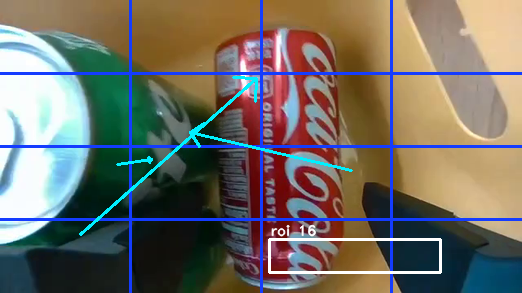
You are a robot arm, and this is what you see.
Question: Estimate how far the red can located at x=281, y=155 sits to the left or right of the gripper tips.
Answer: Left: 0.3 cm.

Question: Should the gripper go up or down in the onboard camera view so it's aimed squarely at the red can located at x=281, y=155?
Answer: Up.

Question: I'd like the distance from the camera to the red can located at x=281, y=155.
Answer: 10.3 cm.

